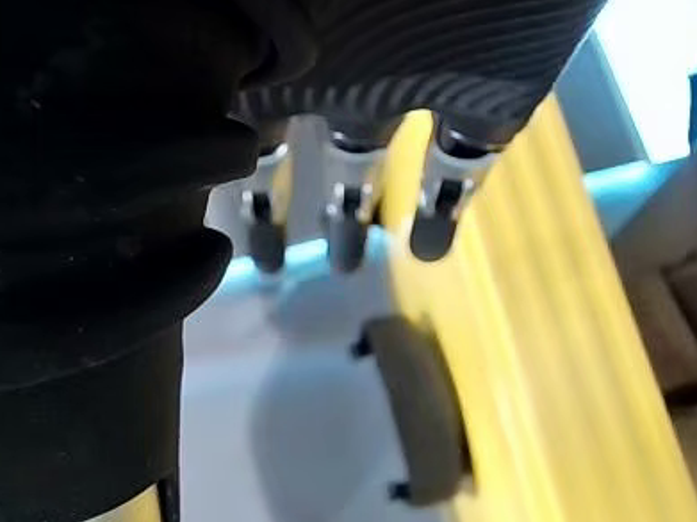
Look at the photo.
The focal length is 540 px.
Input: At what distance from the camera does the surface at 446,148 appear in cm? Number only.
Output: 13.6
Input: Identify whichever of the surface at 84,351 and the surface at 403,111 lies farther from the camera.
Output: surface at 403,111
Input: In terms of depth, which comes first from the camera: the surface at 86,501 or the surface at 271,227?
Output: surface at 86,501
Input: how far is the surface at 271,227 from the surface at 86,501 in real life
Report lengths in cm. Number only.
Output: 11.2
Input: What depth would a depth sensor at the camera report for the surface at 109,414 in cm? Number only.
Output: 6.3
